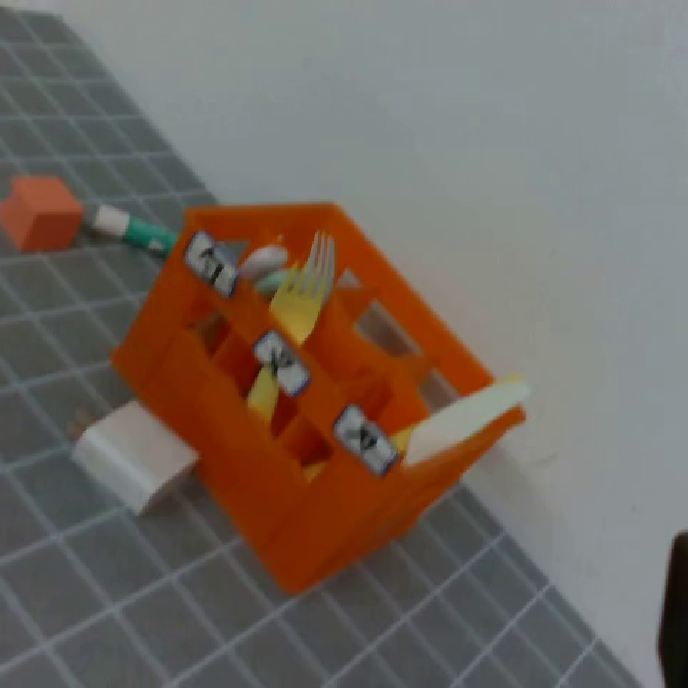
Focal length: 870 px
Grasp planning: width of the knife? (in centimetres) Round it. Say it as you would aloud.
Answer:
two centimetres
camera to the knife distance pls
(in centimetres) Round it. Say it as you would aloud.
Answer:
forty-five centimetres
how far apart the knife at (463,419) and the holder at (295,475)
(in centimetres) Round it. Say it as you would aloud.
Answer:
nine centimetres
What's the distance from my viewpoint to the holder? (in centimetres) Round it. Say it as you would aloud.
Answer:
forty-six centimetres
